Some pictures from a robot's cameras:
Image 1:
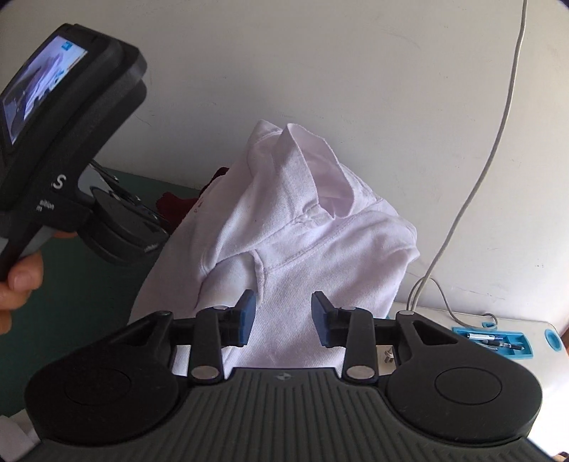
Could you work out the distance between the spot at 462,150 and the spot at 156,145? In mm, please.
around 603 mm
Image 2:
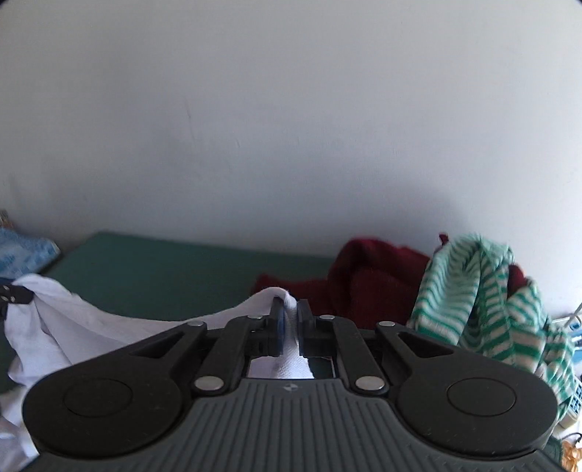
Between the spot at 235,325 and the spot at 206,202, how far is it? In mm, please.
around 314 mm
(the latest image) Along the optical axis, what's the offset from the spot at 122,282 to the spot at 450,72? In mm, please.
around -105 mm
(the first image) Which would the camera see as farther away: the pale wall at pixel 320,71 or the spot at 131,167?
the spot at 131,167
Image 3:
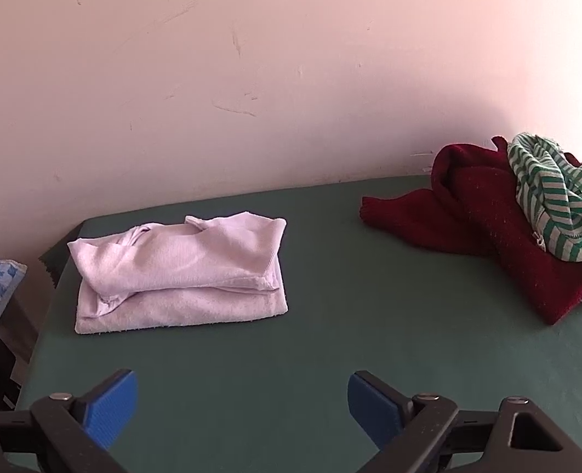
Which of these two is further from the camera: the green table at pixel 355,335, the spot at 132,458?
the green table at pixel 355,335
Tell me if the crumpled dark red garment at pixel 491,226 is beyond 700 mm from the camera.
nope
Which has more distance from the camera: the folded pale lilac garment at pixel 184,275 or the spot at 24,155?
the spot at 24,155
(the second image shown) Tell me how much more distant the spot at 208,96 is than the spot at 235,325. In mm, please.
around 217 mm
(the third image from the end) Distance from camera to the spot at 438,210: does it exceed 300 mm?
yep
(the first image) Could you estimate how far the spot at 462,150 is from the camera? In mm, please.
around 402 mm
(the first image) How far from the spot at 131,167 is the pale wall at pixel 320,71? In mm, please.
around 439 mm
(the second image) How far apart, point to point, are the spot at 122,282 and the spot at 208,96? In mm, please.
around 302 mm
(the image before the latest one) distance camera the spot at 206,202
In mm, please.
around 380 mm
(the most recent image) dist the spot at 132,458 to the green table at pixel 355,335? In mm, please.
around 242 mm
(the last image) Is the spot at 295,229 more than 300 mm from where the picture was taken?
yep
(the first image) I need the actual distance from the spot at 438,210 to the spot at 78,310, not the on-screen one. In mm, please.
around 625 mm
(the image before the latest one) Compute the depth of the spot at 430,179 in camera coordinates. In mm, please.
around 335 mm
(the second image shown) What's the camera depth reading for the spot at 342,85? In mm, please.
around 293 mm
